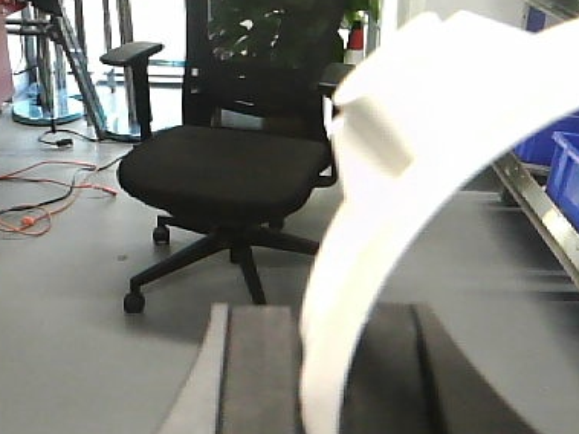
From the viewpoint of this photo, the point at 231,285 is 2107 mm away.
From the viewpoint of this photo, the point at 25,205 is 2504 mm away.
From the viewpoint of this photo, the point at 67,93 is 3297 mm away.
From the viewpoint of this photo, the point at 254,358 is 94 mm away.
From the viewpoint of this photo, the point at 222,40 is 2018 mm away.
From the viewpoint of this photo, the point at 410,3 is 2549 mm away.
